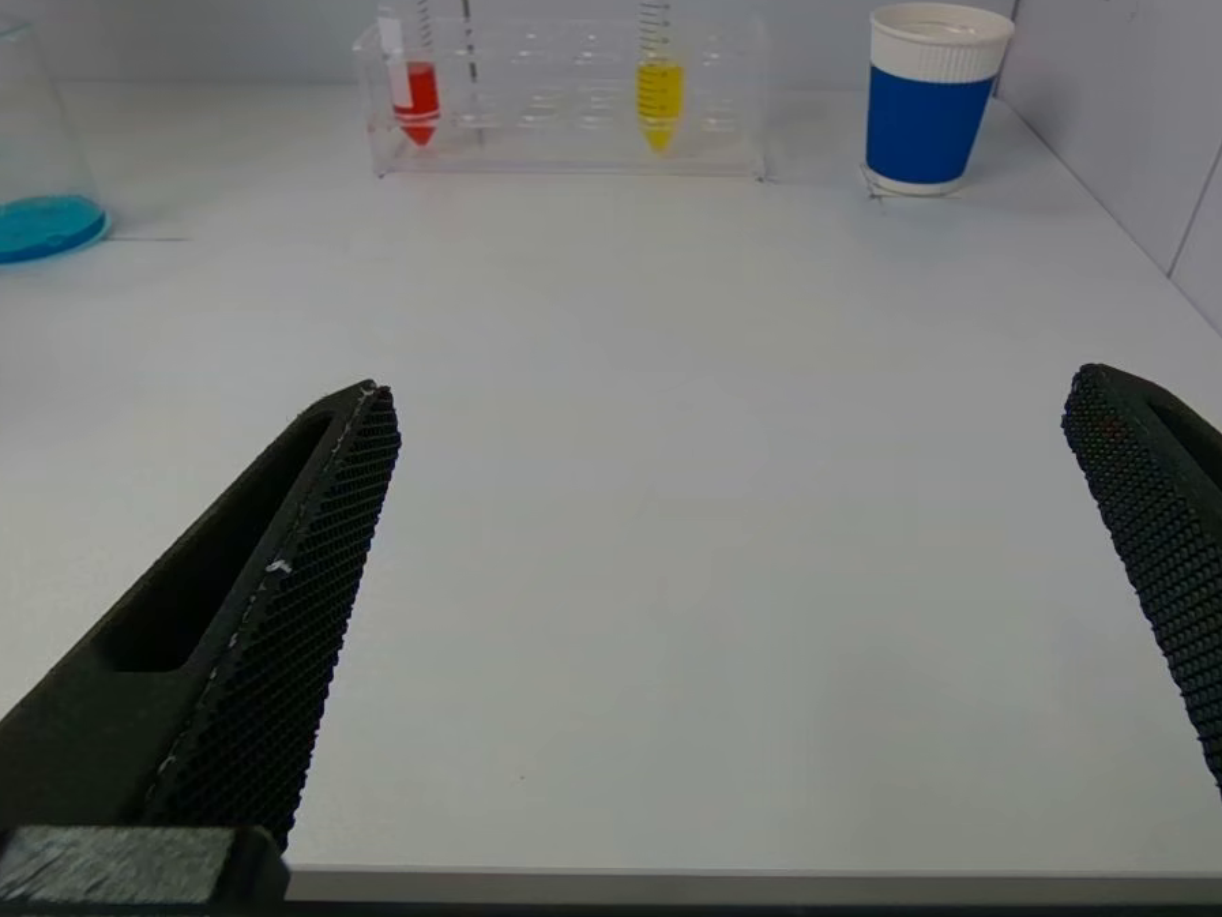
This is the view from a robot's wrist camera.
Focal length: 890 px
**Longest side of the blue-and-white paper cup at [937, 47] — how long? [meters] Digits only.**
0.109

